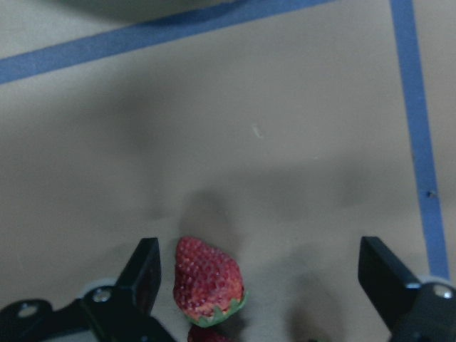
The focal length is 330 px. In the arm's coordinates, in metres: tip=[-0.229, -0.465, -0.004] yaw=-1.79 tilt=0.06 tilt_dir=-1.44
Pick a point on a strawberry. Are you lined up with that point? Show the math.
Strawberry: at (208, 292)
Spot straight below the gripper: (257, 249)
Error right in the picture ~ -0.023 m
Error up in the picture ~ -0.006 m
Picture right, in the arm's axes = (cos(yaw), sin(yaw)) = (cos(-1.79), sin(-1.79)) = (-0.217, -0.976)
Picture up, in the arm's axes = (-sin(yaw), cos(yaw)) = (0.976, -0.217)
Move = error right * picture right + error up * picture up = -0.023 * (-0.217, -0.976) + (-0.006) * (0.976, -0.217) = (-0.001, 0.024) m
Goal = tip + move = (-0.229, -0.465) + (-0.001, 0.024) = (-0.230, -0.441) m
Length of the move = sqrt((-0.001)**2 + 0.024**2) = 0.024 m
Lined up (within 0.02 m)? 0.024 >= 0.02, so no
